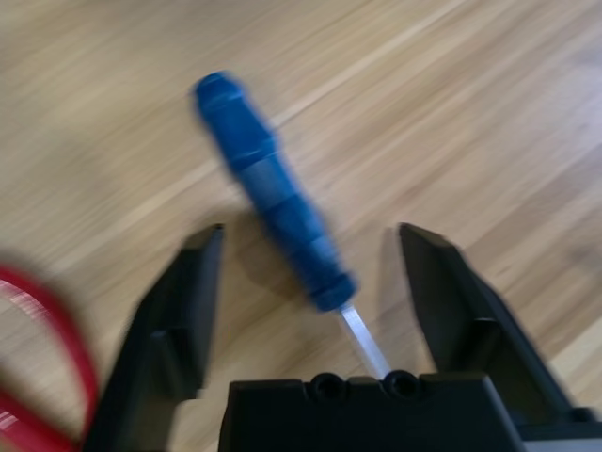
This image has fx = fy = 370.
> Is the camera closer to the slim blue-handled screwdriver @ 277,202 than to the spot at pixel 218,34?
Yes.
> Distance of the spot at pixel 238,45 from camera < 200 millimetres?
Yes.
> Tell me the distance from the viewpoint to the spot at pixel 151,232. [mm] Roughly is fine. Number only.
126
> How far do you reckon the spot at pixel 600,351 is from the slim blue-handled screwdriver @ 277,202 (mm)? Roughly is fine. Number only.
138
